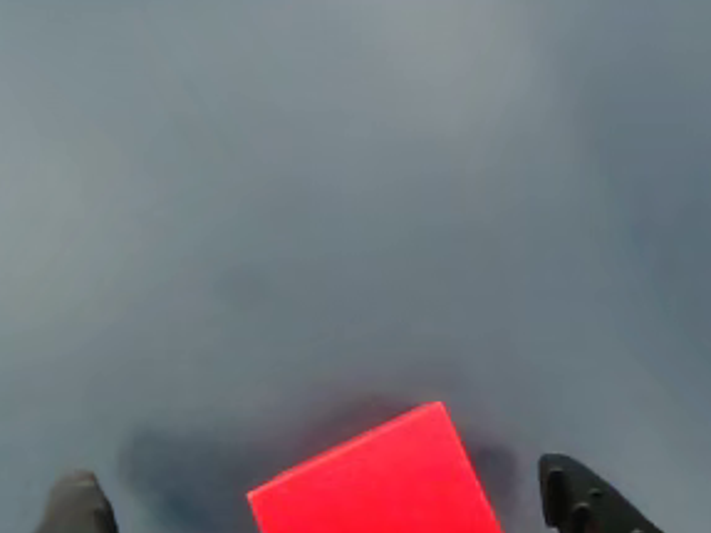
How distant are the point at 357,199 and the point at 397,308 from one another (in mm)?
29

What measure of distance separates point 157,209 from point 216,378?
0.043 m

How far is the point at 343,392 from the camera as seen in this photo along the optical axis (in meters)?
0.143

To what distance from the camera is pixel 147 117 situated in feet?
0.518

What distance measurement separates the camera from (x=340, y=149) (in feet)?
0.510

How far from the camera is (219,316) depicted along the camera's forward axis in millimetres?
148

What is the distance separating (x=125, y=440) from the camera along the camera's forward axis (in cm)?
14.2

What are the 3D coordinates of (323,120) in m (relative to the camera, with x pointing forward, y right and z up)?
(0.157, -0.007, 0.037)

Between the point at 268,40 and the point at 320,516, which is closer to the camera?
the point at 320,516

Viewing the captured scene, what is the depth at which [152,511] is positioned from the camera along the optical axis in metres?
0.139

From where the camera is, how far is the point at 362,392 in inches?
5.63

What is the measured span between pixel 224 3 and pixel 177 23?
1.3cm

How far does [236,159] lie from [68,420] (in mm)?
70

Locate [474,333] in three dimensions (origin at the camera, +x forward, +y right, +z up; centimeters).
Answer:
(14.5, 2.9, -1.7)

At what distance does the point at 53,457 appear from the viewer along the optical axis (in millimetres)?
142

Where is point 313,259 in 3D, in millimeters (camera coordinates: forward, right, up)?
(150, -10, 1)

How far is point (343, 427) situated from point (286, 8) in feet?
0.352

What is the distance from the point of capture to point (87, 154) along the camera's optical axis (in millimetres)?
156

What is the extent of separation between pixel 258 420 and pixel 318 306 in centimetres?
2.9
